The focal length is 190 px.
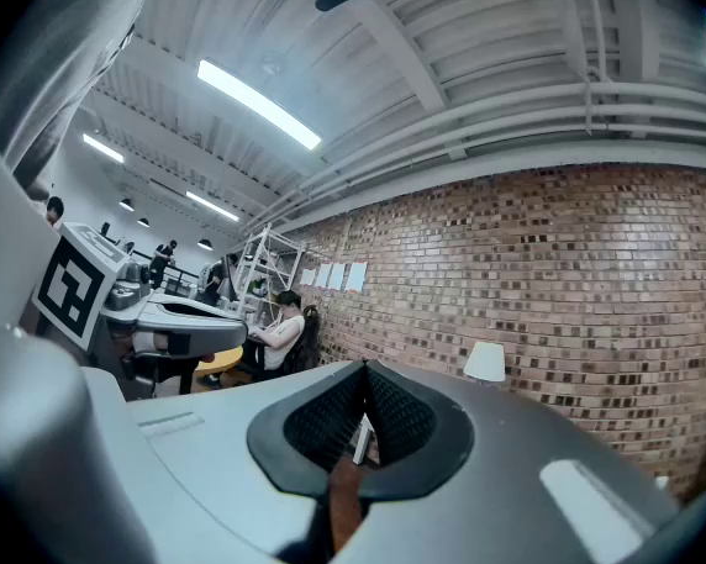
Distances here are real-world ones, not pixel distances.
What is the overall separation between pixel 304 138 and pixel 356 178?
939 mm

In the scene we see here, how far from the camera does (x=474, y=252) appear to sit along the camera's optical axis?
1084mm

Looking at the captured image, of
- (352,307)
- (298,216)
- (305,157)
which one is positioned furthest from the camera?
(298,216)

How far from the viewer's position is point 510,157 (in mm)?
1004

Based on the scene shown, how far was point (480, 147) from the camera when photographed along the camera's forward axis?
4.290 feet

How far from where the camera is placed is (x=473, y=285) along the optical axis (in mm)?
1037

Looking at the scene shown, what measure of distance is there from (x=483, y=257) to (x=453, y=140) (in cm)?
100.4

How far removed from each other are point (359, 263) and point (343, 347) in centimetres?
80.1

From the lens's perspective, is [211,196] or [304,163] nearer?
[304,163]

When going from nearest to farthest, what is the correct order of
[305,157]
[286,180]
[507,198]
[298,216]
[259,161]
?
[507,198] → [305,157] → [259,161] → [286,180] → [298,216]

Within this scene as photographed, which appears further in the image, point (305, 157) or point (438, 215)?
point (305, 157)

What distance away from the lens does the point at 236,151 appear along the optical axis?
2297mm

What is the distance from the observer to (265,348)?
1510mm

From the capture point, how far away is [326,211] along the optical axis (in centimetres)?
265.0

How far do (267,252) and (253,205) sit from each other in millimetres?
2566

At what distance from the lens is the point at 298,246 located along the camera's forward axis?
2.716 meters

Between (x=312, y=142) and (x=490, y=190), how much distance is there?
58.60 inches

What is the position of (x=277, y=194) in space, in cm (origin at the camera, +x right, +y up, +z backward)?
(-153.7, 172.9, -337.3)

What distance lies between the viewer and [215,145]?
7.234 feet

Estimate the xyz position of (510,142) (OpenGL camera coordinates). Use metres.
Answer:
(1.425, 1.260, -1.095)

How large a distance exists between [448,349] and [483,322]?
26.5 cm

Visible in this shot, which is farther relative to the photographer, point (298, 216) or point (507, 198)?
point (298, 216)

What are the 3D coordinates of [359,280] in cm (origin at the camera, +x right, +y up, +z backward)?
(6.3, 1.1, -173.7)
